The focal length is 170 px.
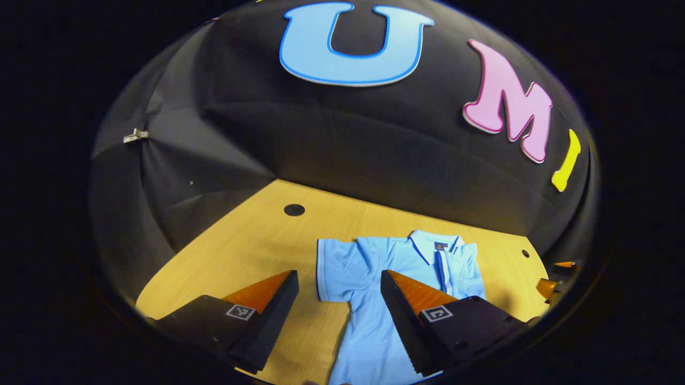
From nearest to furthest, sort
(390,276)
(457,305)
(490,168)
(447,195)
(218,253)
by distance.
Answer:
(457,305) → (390,276) → (218,253) → (490,168) → (447,195)

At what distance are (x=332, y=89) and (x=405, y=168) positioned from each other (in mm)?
257

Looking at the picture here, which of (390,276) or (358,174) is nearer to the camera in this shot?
(390,276)

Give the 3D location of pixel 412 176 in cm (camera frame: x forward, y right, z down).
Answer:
(39.3, 15.8, -5.3)

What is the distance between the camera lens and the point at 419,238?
396mm

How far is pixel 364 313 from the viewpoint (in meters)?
0.199

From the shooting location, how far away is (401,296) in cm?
9.5

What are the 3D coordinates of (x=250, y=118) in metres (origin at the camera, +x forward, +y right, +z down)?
(0.356, -0.247, -0.229)

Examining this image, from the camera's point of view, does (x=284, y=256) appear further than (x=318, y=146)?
No

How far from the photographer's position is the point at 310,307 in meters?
0.207

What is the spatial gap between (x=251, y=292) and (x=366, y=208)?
1.309 ft

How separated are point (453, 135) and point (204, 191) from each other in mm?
696

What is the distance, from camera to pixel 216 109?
32.9cm

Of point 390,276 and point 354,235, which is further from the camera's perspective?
point 354,235

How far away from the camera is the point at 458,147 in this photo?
304mm

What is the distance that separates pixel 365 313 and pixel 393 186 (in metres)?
0.335

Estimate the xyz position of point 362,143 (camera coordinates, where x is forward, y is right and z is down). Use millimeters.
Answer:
(363, 34, -132)

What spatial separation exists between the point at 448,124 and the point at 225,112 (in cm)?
56.0

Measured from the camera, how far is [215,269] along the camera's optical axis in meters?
0.196

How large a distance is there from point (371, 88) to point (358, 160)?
0.191 m

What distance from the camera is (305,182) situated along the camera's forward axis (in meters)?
0.508

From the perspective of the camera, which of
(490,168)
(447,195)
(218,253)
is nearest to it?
(218,253)

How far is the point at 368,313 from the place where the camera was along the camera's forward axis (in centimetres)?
19.9
